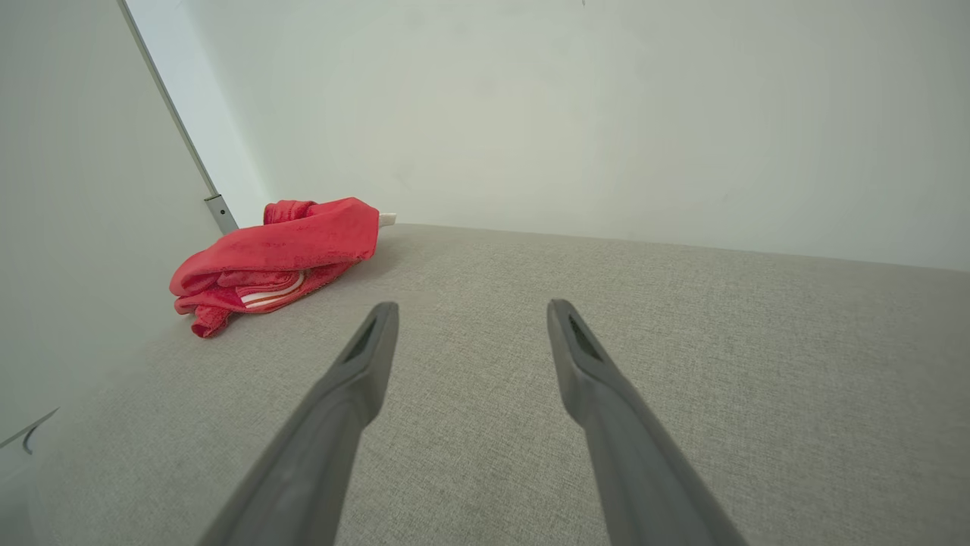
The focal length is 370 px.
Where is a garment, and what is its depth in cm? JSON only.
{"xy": [280, 254], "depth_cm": 36.4}
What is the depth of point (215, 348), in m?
0.356
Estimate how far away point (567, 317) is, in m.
0.101
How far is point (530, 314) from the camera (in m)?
0.288
